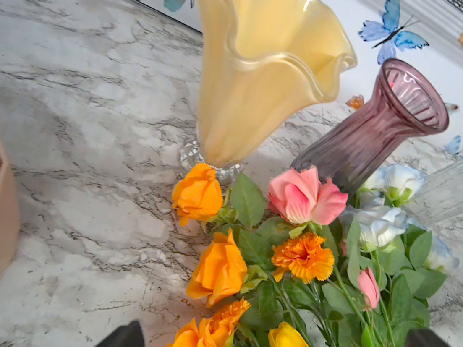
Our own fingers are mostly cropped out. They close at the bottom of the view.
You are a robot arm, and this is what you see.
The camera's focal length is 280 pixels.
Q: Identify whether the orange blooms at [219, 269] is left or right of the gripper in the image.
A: left
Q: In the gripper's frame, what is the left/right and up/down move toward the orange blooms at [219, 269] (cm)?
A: left 5.5 centimeters and down 12.2 centimeters
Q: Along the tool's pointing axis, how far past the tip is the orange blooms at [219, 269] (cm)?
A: 16.2 centimeters
